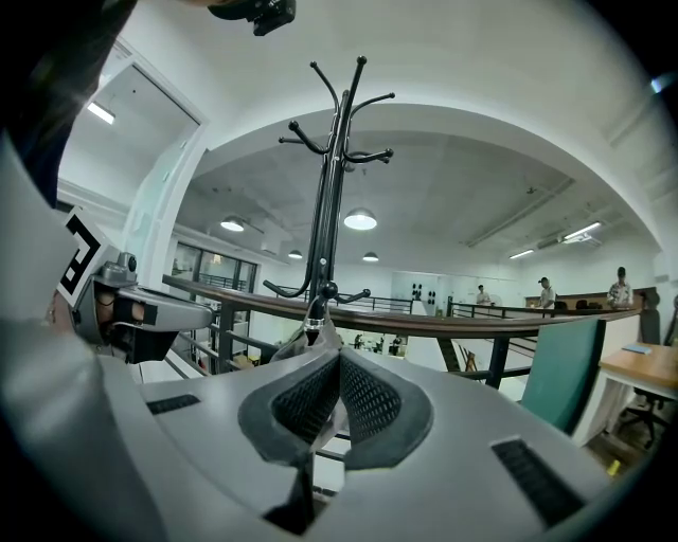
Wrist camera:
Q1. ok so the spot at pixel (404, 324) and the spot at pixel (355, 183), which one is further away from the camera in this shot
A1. the spot at pixel (355, 183)

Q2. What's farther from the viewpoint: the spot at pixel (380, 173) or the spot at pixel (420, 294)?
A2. the spot at pixel (420, 294)

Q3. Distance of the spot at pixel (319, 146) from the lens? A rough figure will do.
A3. ~0.3 meters

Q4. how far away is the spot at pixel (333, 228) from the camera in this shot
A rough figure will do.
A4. ~0.3 meters

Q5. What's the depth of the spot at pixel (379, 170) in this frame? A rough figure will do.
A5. ~2.6 meters

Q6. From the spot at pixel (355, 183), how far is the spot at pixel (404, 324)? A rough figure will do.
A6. ~3.1 meters

